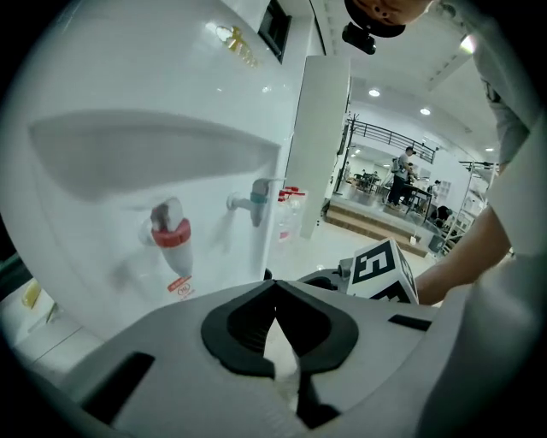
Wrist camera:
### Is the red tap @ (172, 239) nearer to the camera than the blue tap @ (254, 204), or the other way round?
red tap

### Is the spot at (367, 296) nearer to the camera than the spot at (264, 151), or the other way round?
spot at (367, 296)

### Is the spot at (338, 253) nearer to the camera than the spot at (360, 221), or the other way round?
spot at (338, 253)

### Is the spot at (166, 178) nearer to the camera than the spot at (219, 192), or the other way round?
spot at (166, 178)

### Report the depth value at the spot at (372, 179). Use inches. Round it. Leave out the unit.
168

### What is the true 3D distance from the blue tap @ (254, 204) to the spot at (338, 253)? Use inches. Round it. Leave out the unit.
52

